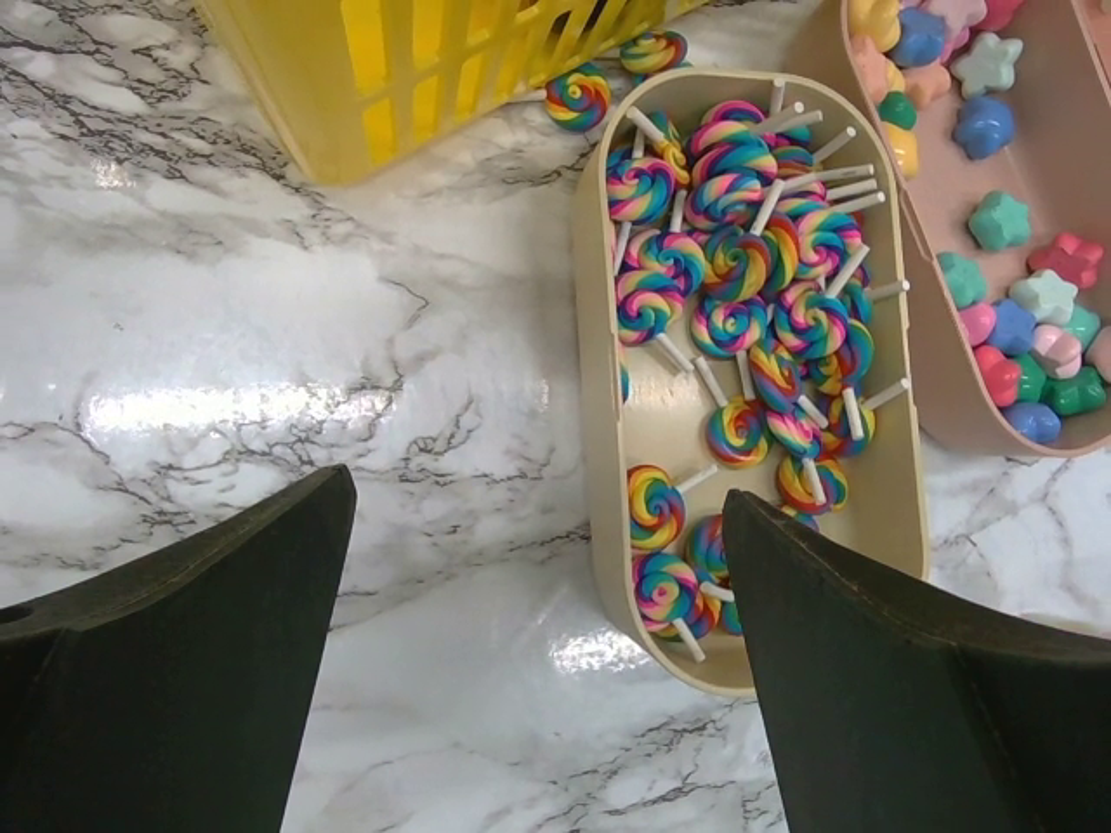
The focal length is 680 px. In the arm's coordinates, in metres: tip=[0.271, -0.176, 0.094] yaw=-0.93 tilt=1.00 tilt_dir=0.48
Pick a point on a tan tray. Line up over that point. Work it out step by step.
Tan tray: at (657, 426)
Where the gripper would land: (482, 506)
Offset right in the image ≈ 0.060 m
Offset up in the image ≈ 0.028 m
Image right, in the arm's axes = (cos(yaw), sin(yaw)) = (cos(-0.93), sin(-0.93)) = (0.598, -0.802)
Image up, in the arm's axes = (-sin(yaw), cos(yaw)) = (0.802, 0.598)
Move = offset right · image right + offset up · image up = 0.060 · (0.598, -0.802) + 0.028 · (0.802, 0.598) = (0.058, -0.031) m
Goal = tip + move = (0.271, -0.176) + (0.058, -0.031) = (0.329, -0.207) m
Distance to move = √(0.058² + (-0.031)²) = 0.066 m
Already lined up (within 0.02 m)? 0.066 ≥ 0.02, so no
